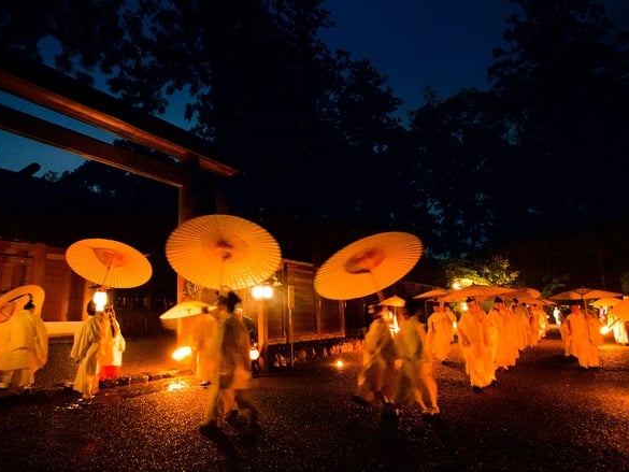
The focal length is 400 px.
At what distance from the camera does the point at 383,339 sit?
6065mm

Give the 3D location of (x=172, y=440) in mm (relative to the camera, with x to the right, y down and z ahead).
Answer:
(-1749, 2516, 4919)

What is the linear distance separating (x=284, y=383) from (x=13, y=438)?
5.16m

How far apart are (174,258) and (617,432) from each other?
616cm

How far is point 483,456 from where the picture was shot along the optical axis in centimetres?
442

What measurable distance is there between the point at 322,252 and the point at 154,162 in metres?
8.75

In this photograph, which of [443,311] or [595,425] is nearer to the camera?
[595,425]

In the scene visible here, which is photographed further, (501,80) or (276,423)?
(501,80)

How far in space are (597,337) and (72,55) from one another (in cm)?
1961

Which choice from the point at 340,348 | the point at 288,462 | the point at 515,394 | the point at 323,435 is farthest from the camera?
the point at 340,348

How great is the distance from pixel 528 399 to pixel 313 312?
8.79m

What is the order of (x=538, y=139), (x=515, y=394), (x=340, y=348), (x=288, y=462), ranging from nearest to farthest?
(x=288, y=462)
(x=515, y=394)
(x=340, y=348)
(x=538, y=139)

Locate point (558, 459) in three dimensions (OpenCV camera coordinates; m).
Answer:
(2.59, 2.38, 4.39)

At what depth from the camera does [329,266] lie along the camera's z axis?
557 cm

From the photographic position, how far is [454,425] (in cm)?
564

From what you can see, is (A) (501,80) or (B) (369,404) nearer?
(B) (369,404)

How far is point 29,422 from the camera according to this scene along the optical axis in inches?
226

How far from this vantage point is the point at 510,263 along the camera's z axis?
25.6 metres

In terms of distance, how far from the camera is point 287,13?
2181 cm

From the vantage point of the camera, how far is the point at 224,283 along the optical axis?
18.7 ft

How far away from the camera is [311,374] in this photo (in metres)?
10.3

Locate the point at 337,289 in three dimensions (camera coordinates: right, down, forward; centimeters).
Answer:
(32, 77, 578)

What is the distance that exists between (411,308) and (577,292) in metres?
10.7
